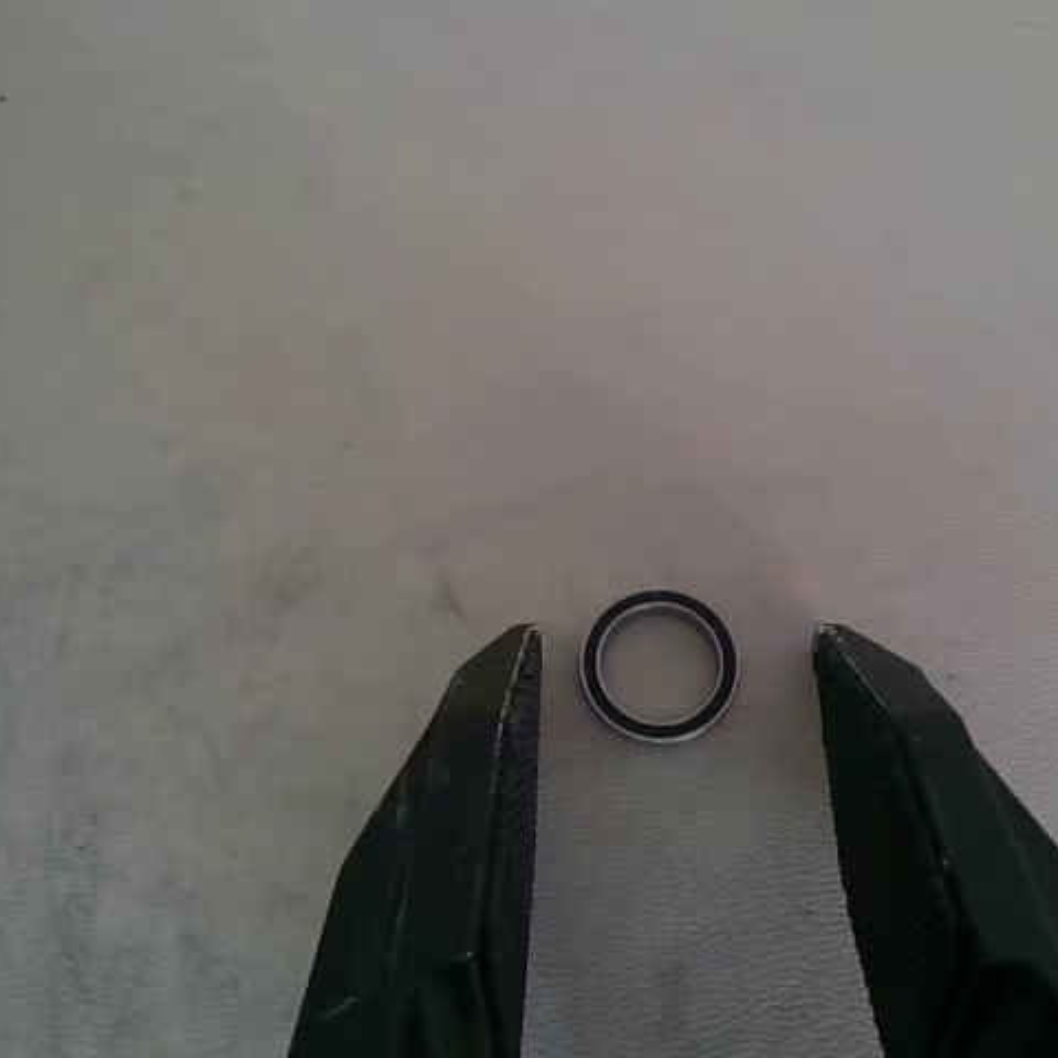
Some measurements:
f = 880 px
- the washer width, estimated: 0.7 inches
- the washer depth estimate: 4.3 inches
